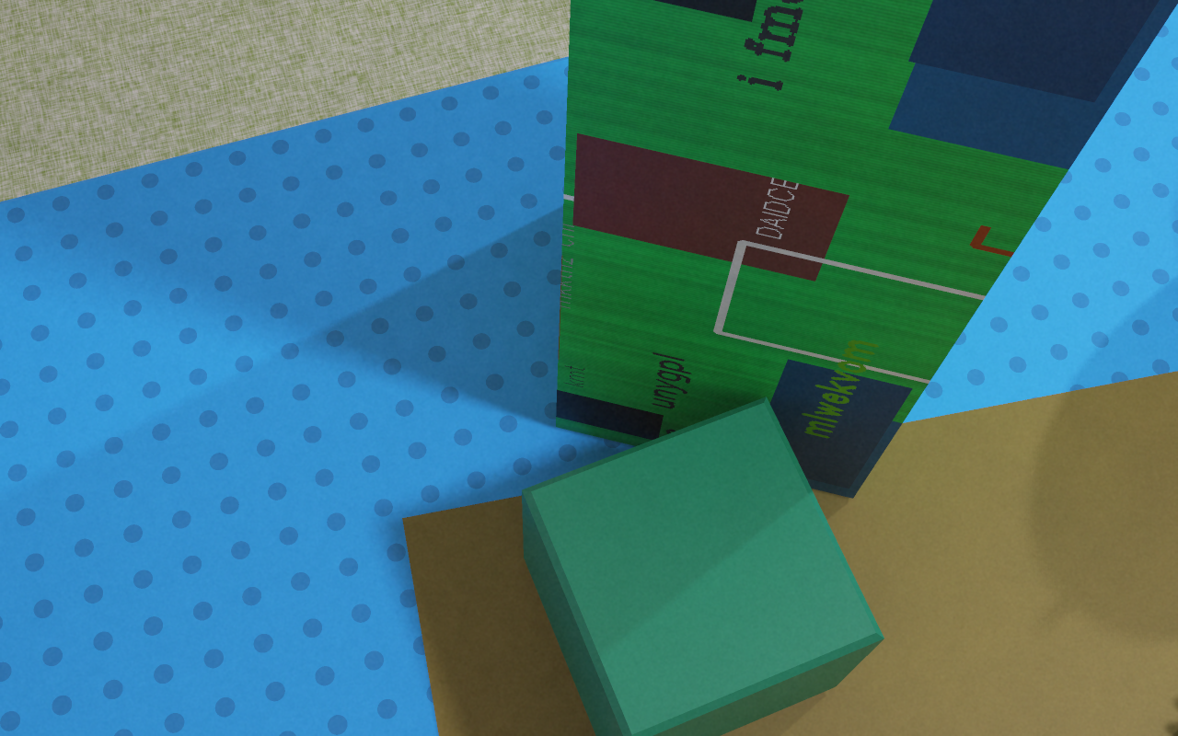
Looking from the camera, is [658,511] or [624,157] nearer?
[624,157]

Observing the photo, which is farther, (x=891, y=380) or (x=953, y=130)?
(x=891, y=380)

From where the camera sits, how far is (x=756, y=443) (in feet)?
0.947

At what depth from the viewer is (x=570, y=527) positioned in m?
0.281

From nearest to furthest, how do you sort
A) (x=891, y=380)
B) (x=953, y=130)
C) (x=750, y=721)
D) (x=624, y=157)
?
(x=953, y=130), (x=624, y=157), (x=891, y=380), (x=750, y=721)

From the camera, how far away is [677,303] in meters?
0.268

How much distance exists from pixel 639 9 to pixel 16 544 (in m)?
0.210

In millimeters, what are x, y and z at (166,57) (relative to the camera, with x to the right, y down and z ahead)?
(-349, -256, 1222)

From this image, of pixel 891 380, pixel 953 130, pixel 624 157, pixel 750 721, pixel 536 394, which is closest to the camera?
pixel 953 130

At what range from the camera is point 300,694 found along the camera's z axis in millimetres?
319

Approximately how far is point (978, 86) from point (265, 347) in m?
0.206

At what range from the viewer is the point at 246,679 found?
1.050ft

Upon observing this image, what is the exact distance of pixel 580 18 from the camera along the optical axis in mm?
197

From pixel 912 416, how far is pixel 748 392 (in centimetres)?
6.8

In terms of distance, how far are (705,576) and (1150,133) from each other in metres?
0.188

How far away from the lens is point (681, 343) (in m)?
0.284

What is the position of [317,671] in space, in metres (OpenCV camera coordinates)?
(-0.059, 0.066, 0.321)

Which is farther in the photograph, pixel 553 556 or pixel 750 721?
pixel 750 721

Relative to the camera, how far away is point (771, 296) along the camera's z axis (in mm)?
257

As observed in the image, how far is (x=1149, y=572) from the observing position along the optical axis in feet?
1.101

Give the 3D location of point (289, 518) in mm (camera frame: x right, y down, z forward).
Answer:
(-68, 34, 334)

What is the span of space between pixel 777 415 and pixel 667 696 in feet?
0.217

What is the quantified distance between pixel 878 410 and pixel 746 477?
30mm
